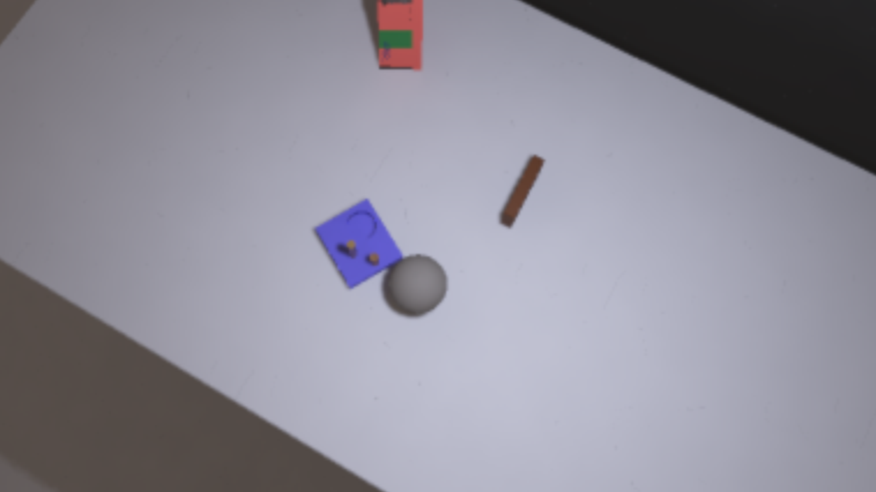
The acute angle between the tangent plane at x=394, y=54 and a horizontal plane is 66 degrees.
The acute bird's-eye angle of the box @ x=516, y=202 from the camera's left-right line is 63 degrees.
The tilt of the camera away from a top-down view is 16 degrees.
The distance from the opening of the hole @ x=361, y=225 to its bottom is 0.4 inches.
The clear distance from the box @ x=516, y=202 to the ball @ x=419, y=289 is 3.7 inches.
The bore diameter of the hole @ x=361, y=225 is 1.4 inches.
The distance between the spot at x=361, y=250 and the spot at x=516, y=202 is 7.4 inches.
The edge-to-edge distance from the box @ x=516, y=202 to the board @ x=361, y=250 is 4.8 inches.
